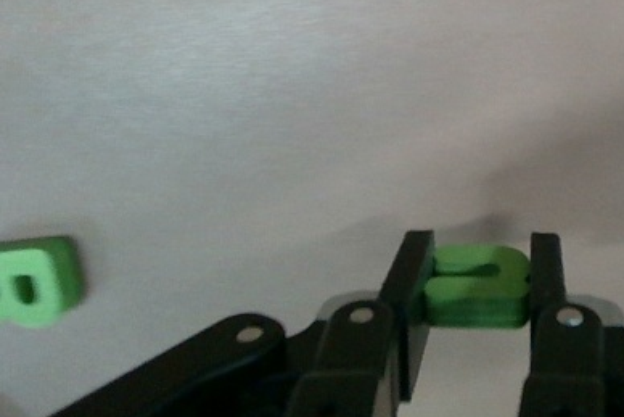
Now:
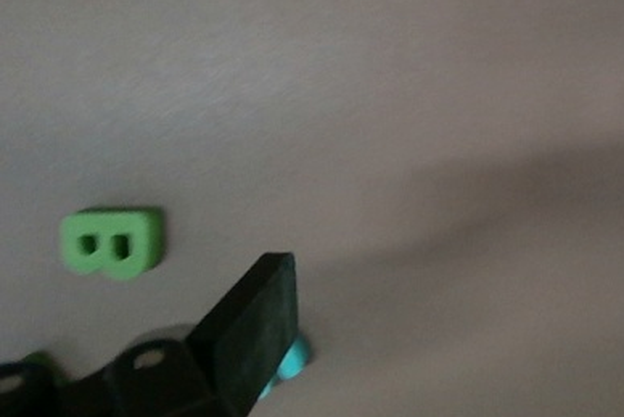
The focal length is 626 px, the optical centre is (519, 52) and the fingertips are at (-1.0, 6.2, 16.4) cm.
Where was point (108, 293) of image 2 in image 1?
[21, 343]
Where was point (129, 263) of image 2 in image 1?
[38, 307]
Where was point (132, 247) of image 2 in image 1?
[38, 288]
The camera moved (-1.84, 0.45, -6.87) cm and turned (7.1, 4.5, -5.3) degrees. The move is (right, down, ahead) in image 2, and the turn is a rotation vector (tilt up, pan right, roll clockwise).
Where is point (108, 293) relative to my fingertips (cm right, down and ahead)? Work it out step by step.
Match in image 1: (21, 343)
Lens distortion: small
Corrected for the turn = (21, 343) rotated by (-7.1, -4.5, 5.3) degrees = (-137, 412)
Shift in x = -137 − 108 = -245 px
Pixels from centre = -137 − 519 = -656 px
Depth = (focal length × move right − pixels from centre × move ahead) ÷ shift = (626 × (-1.84) − (-656) × (-6.87)) ÷ (-245) = (-1151.84 − 4506.72) ÷ (-245) = -5658.56 ÷ (-245) = 23.1 cm
Right of the camera ≈ -15.4 cm
Down from the camera ≈ 9.0 cm
Offset = (right, down, depth) − fingertips = (-15.4, 9.0, 23.1) − (-1.0, 6.2, 16.4) = (-14.4, 2.8, 6.7) cm
Between the fingers? no
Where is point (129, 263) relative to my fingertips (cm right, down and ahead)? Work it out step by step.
Match in image 1: (38, 307)
Lens distortion: small
Corrected for the turn = (38, 307) rotated by (-7.1, -4.5, 5.3) degrees = (-107, 370)
Shift in x = -107 − 129 = -236 px
Pixels from centre = -107 − 519 = -626 px
Depth = (focal length × move right − pixels from centre × move ahead) ÷ shift = (626 × (-1.84) − (-626) × (-6.87)) ÷ (-236) = (-1151.84 − 4300.62) ÷ (-236) = -5452.46 ÷ (-236) = 23.1 cm
Right of the camera ≈ -14.6 cm
Down from the camera ≈ 7.9 cm
Offset = (right, down, depth) − fingertips = (-14.6, 7.9, 23.1) − (-1.0, 6.2, 16.4) = (-13.6, 1.7, 6.7) cm
Between the fingers? no
